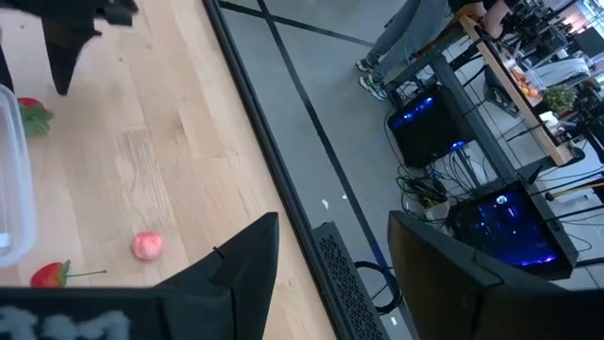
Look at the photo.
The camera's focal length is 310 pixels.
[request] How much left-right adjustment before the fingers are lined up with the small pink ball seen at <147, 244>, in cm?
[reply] left 17.0 centimetres
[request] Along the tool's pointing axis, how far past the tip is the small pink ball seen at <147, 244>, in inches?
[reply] 6.8 inches
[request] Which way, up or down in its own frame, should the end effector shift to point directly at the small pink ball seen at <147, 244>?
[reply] down
